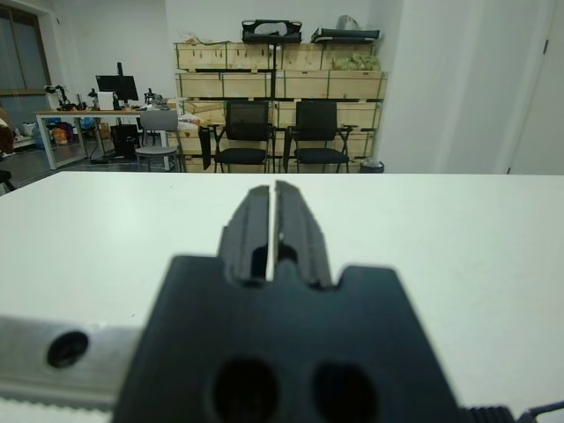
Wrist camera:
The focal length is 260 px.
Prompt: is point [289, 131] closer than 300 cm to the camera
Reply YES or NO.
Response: YES

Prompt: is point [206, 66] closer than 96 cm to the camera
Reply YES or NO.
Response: NO

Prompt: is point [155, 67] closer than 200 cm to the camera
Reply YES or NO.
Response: NO

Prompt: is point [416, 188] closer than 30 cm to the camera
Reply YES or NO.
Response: NO

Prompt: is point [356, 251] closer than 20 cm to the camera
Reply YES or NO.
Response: NO

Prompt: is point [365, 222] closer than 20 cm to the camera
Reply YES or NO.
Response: NO

